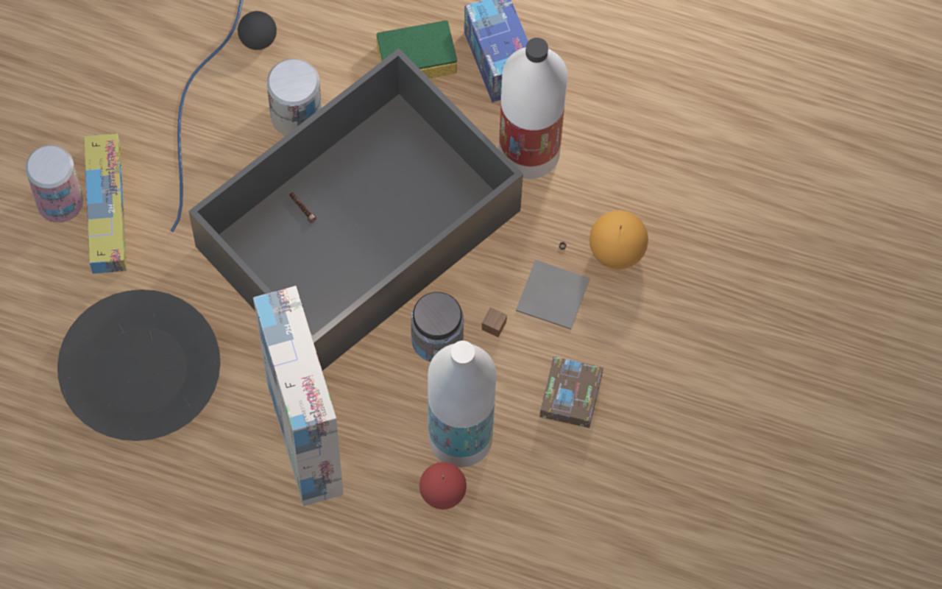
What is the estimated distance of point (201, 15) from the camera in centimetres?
396.0

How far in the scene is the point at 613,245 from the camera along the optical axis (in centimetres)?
374.9

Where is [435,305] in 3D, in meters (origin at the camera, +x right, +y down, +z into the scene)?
(-0.048, 0.015, 3.682)

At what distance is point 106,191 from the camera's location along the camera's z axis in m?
3.805

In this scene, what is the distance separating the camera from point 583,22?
396.4 centimetres

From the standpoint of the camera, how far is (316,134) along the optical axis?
380.4 cm

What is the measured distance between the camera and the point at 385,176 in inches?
151.93

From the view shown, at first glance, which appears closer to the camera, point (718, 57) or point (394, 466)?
point (394, 466)

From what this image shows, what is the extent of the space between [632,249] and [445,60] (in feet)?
1.317

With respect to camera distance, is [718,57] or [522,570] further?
[718,57]

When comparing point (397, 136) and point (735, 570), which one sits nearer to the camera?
point (735, 570)

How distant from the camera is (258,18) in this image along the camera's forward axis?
12.782 feet

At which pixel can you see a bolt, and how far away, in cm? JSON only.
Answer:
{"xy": [302, 207], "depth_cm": 382.8}

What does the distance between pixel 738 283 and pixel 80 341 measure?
0.917m

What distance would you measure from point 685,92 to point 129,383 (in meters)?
0.901

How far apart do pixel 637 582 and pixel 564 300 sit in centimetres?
41.6

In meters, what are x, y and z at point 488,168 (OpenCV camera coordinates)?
(0.024, -0.177, 3.808)

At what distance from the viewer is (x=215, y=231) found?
369.4 centimetres

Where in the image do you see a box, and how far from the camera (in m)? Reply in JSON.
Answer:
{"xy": [493, 39], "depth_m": 3.859}
